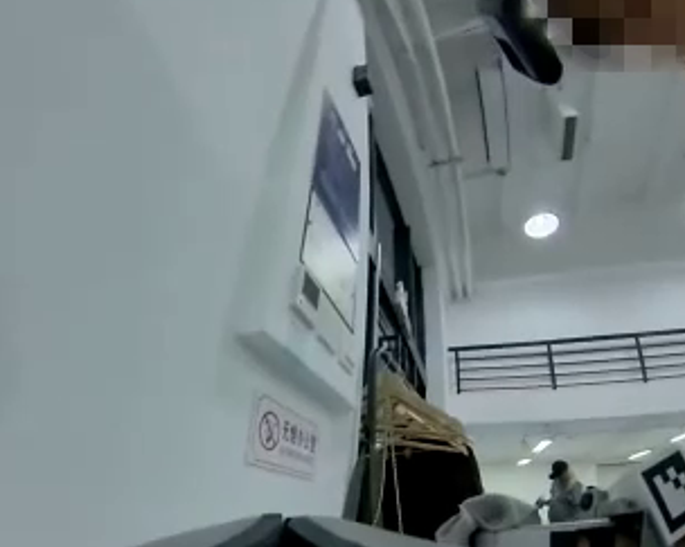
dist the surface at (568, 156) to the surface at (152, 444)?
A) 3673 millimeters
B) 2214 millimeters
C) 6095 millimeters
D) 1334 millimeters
C)

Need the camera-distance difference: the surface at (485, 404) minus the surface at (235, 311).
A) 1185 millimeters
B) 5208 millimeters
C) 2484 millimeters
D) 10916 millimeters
B)

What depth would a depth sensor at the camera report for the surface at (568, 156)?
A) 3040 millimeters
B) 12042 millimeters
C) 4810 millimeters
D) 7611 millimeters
C)

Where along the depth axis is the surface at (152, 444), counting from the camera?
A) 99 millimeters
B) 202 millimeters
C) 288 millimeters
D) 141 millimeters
C)

